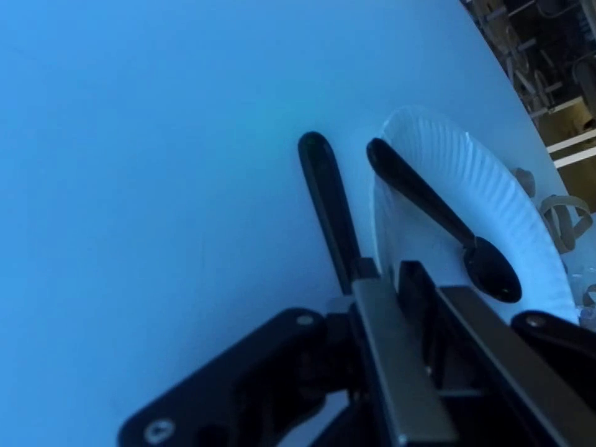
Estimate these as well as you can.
depth at the surface at (x=107, y=259) = 0.12 metres.
distance the surface at (x=28, y=67) to the surface at (x=107, y=259) = 0.05 metres.
estimated depth of the surface at (x=61, y=47) = 0.12 metres.
camera range gap the surface at (x=548, y=217) over the surface at (x=166, y=354) = 0.27 metres.
distance camera to the surface at (x=28, y=67) = 0.12 metres.
